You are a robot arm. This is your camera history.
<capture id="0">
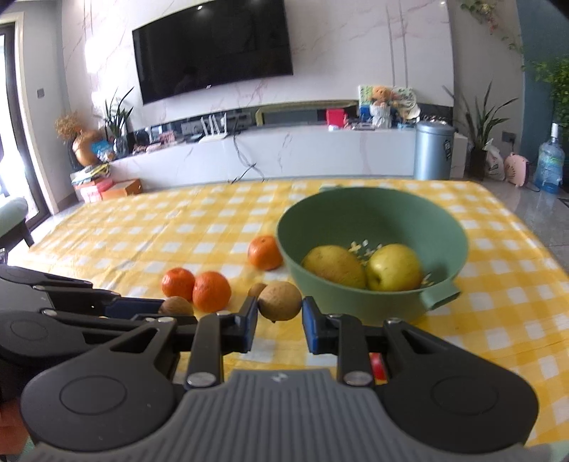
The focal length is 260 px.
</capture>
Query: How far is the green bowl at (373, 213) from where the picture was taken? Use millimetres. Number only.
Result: 333
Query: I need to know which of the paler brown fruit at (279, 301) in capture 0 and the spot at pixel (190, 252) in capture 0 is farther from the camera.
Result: spot at pixel (190, 252) in capture 0
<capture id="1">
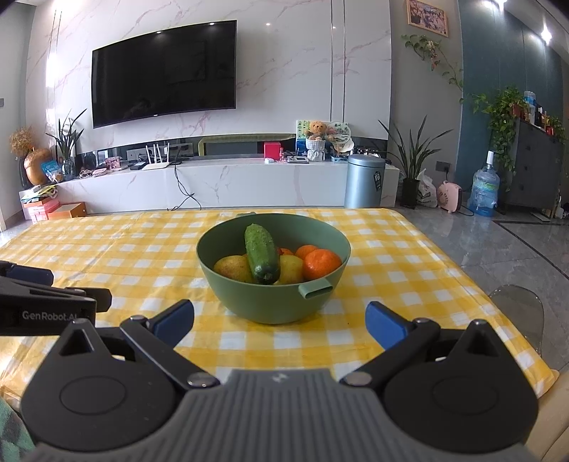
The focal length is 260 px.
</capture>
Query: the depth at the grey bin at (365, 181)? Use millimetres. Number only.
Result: 1559
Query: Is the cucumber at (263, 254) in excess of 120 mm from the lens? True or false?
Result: True
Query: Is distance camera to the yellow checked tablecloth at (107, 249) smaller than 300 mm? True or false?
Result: False
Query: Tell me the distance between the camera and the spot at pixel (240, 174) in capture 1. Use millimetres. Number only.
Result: 1753
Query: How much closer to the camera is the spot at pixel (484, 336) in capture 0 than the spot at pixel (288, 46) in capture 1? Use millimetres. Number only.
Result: 1378
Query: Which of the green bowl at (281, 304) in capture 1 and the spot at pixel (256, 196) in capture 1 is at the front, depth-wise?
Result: green bowl at (281, 304) in capture 1
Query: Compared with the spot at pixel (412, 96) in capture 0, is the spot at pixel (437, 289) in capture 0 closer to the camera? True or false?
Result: True
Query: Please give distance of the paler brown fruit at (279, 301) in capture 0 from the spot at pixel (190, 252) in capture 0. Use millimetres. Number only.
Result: 288
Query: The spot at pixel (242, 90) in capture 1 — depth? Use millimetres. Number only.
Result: 1707
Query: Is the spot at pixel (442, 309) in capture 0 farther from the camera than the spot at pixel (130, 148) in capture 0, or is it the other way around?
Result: spot at pixel (130, 148) in capture 0
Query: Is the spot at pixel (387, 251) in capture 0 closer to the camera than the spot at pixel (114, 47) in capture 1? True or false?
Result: True
